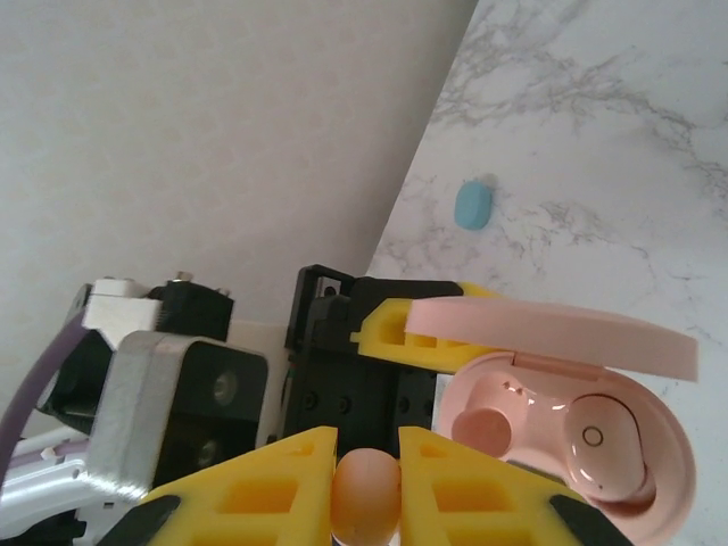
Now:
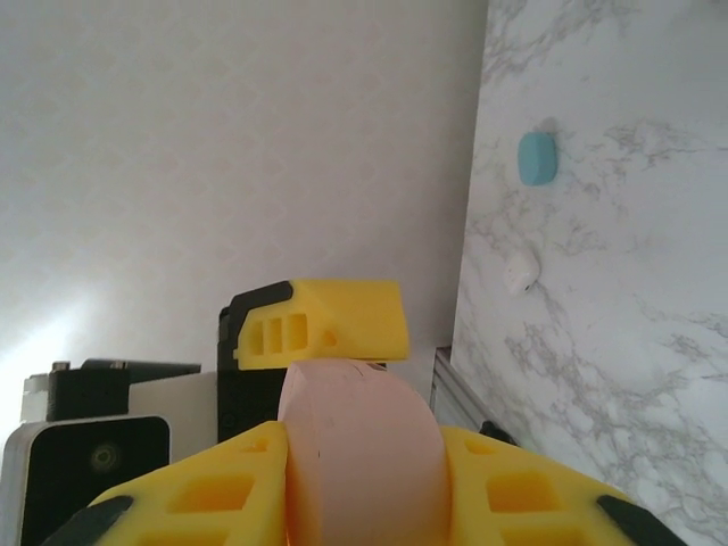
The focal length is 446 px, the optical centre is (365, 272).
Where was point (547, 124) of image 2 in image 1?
[488, 179]
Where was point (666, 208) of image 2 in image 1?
[579, 281]
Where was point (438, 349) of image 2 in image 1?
hidden
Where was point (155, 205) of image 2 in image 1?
[52, 116]
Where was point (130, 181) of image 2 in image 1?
[27, 77]
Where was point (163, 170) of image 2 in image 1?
[76, 80]
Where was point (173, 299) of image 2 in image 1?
[40, 232]
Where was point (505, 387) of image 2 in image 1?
hidden
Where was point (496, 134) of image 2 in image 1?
[434, 171]
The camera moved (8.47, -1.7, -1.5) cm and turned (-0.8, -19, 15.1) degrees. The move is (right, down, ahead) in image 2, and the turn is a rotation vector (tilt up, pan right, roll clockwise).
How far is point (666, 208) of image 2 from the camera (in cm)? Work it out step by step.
Same point in image 1: (579, 281)
Lens distortion: small
With the camera's turn undone = (579, 281) rotated by (0.8, 19, -15.1) degrees = (796, 182)
Parallax in x = 796 - 666 = 130 px
Pixels from centre = 796 - 365 = 431 px
Depth = (focal length * move right - pixels from centre * move ahead) / parallax = (446 * 8.47 - 431 * (-1.5)) / 130 = (3777.62 - (-646.5)) / 130 = 4424.12 / 130 = 34.0 cm
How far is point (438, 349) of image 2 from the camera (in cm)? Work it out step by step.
Same point in image 1: hidden, so can't triangulate
Depth by eye: about 82.4 cm
